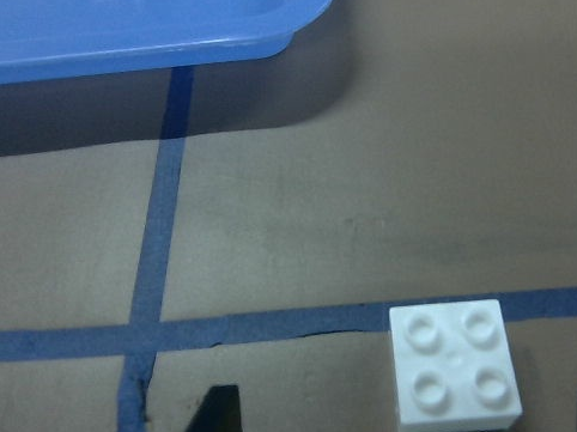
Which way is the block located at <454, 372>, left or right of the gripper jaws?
From what I can see, right.

